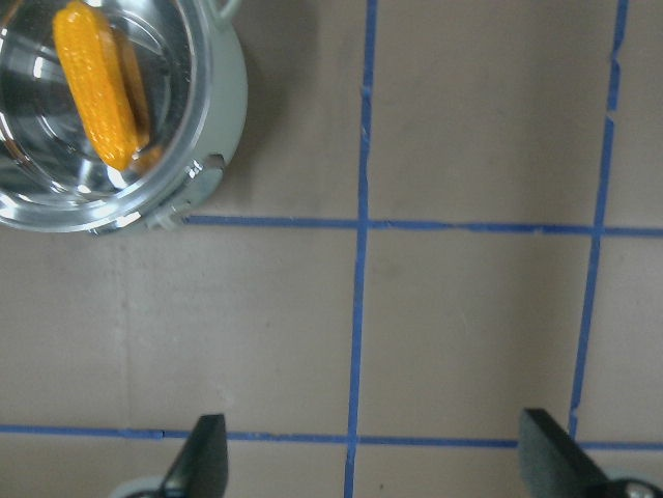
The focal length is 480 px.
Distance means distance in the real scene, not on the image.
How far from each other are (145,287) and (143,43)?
0.235m

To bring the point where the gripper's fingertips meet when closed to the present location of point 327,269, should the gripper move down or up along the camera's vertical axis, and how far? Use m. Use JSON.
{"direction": "up", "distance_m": 0.036}

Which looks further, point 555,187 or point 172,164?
point 555,187

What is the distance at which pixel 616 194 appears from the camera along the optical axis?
1.561ft

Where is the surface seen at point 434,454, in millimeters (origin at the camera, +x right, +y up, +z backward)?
(106, -228, -522)

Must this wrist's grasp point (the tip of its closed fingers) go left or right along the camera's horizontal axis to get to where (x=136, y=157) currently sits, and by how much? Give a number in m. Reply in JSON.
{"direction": "left", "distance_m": 0.180}

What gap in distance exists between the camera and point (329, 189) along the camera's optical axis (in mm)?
477

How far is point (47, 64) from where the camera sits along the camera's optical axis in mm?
413

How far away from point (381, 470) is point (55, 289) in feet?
1.301

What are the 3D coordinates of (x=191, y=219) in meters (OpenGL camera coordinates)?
(-0.148, 0.027, -0.483)

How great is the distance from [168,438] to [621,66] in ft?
1.957

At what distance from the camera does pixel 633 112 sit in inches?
18.19

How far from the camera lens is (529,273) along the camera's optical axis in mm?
489

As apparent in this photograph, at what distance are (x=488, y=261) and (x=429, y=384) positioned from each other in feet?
0.472

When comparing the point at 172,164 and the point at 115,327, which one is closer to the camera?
the point at 172,164

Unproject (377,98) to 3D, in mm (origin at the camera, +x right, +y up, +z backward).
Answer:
(38, 143, -463)

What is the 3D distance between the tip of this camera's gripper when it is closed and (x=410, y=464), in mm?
412

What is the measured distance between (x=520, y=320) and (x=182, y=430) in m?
0.379

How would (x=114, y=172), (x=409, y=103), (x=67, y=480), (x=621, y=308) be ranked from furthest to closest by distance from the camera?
1. (x=67, y=480)
2. (x=621, y=308)
3. (x=409, y=103)
4. (x=114, y=172)

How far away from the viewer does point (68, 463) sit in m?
0.526

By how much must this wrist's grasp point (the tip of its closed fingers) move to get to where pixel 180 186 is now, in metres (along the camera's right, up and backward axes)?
(-0.133, 0.106, -0.213)

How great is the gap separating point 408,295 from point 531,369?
0.509 ft

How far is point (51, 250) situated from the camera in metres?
0.487

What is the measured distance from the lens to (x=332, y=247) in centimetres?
48.6

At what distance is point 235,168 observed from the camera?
47.4 centimetres

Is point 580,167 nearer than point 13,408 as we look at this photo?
Yes

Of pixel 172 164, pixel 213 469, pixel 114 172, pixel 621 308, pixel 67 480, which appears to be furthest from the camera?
pixel 67 480
